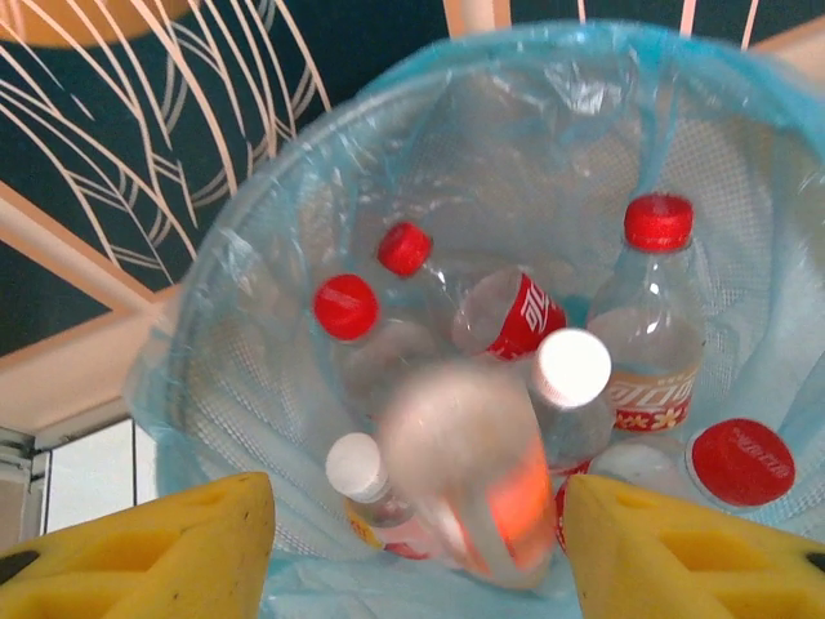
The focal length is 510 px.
Estimate the left/right move needed to align the gripper with the bottle labels at (525,316). Report lengths in inches.
2.7 in right

With 17 in more along my pointing direction, would I still be short of the bottle labels at (525,316)? (Y/N)
N

